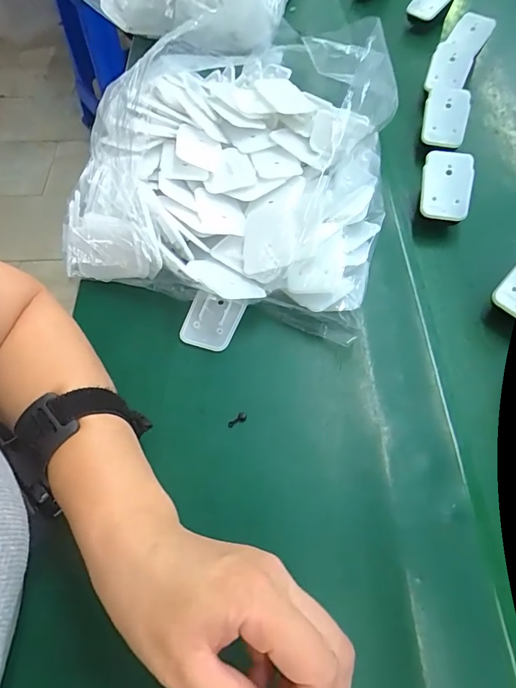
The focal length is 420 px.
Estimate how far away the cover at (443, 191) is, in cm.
38.6
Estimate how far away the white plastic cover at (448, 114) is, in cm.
43.2
